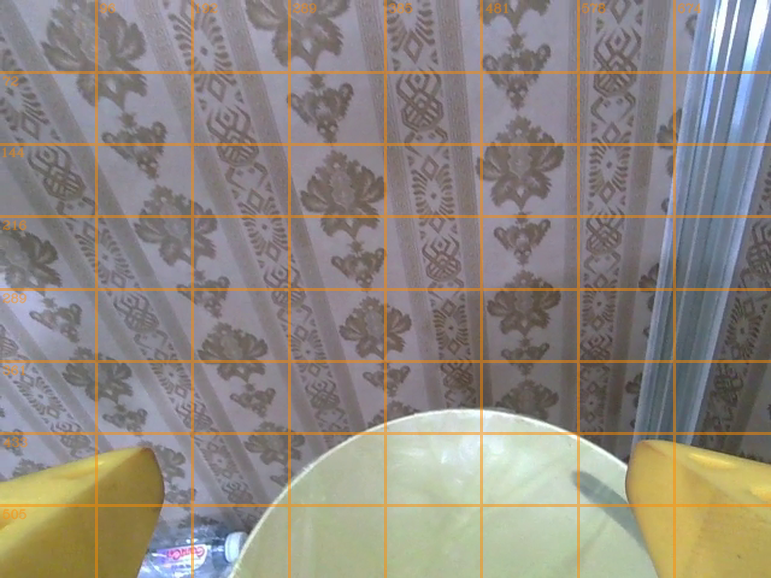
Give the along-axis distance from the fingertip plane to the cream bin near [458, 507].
19.7 cm.
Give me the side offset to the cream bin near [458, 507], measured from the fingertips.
Right: 5.6 cm.
